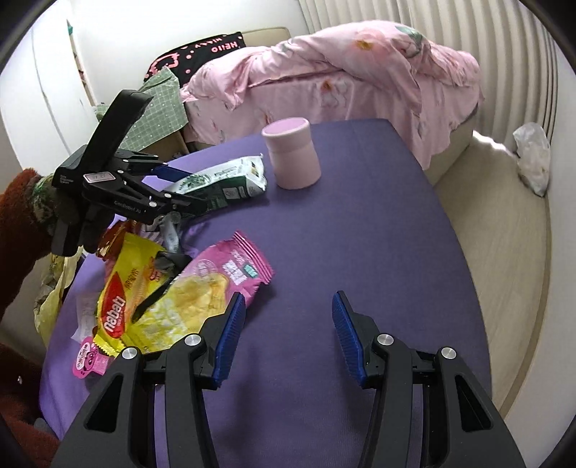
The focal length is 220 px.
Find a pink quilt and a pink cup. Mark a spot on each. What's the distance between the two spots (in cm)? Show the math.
Pink quilt: pixel (369, 68), depth ≈ 29.5 cm
Pink cup: pixel (295, 161), depth ≈ 21.5 cm
Difference in the image plane ≈ 27.3 cm
Depth difference = 29.5 − 21.5 = 8.0 cm
Distance = √(difference in the image plane² + depth difference²) = √(27.3² + 8.0²) = 28.4 cm
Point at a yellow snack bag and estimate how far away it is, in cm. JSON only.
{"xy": [135, 278], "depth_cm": 17.5}
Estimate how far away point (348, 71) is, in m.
0.35
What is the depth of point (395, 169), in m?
0.22
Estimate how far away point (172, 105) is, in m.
1.32
